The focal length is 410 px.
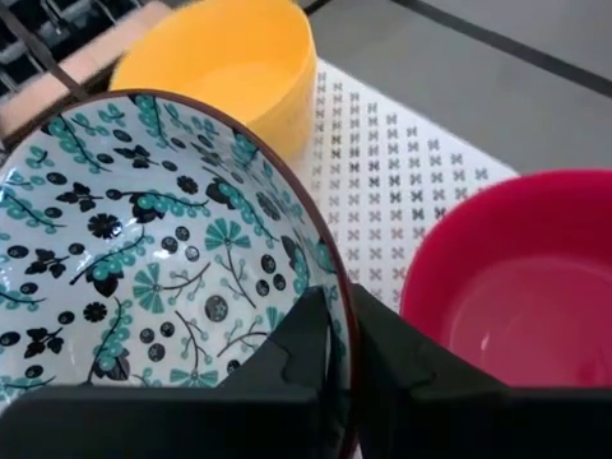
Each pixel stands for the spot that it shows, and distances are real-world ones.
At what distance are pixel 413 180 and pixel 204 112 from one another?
15.3cm

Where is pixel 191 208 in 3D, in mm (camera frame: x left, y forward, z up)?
(42, 150, 8)

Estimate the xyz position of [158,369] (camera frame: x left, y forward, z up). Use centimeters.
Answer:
(5.6, 15.2, -5.3)

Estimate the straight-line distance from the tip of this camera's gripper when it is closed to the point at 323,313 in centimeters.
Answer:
2.3

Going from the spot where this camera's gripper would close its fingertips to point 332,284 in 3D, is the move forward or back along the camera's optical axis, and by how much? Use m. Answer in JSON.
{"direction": "back", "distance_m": 0.021}

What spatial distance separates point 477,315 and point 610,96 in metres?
1.563

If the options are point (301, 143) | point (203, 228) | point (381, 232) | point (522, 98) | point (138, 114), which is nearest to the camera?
point (138, 114)

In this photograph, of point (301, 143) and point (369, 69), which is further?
point (369, 69)

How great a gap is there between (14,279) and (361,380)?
0.138 meters

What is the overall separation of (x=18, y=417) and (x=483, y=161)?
232 mm

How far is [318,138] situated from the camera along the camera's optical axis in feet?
0.858

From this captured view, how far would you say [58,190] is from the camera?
0.486ft

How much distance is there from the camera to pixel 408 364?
6.5 centimetres

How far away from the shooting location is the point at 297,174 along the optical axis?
250 mm

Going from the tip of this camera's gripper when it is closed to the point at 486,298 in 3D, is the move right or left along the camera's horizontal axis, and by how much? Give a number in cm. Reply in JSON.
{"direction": "right", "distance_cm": 7.3}

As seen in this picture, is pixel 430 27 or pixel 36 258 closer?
pixel 36 258

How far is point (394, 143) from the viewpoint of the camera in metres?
0.245

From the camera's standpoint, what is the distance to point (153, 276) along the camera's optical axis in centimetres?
15.9

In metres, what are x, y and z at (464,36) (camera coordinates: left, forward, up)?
(-0.625, 1.648, 0.763)

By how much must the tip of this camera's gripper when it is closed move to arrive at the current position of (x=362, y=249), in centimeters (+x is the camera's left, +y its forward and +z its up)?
(-2.4, 10.8, 0.9)

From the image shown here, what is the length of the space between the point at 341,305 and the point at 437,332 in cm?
9.8

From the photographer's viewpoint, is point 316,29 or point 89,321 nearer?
point 89,321

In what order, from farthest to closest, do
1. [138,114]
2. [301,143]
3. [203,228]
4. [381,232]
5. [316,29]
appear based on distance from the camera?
1. [316,29]
2. [301,143]
3. [381,232]
4. [203,228]
5. [138,114]

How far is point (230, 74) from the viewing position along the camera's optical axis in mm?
283

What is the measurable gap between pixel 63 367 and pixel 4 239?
52 mm

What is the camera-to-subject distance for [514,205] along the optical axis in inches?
6.54

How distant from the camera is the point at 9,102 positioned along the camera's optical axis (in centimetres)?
60.4
